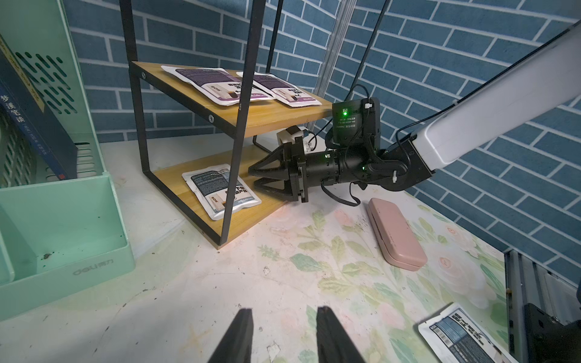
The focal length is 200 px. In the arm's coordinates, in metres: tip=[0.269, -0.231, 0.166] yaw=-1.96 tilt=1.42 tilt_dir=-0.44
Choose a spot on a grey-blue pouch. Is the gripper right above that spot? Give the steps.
Grey-blue pouch: pixel (219, 191)
Spot straight below the gripper: below the picture
Gap right in the picture: about -0.077 m
Gap up in the picture: about 0.239 m
Picture right, in the arm's axes = (cos(yaw), sin(yaw)) = (cos(-1.96), sin(-1.96)) = (-0.379, -0.925)
Picture up, in the arm's axes = (-sin(yaw), cos(yaw)) = (0.925, -0.379)
Move = gap right * picture right + gap up * picture up = -0.077 * (-0.379, -0.925) + 0.239 * (0.925, -0.379) = (0.250, -0.019) m
New position = tip + move = (0.269, -0.231) + (0.250, -0.019) = (0.519, -0.250) m
Distance to move = sqrt(0.250^2 + (-0.019)^2) = 0.251 m
Lined up (within 0.02 m)? 0.251 >= 0.02, so no
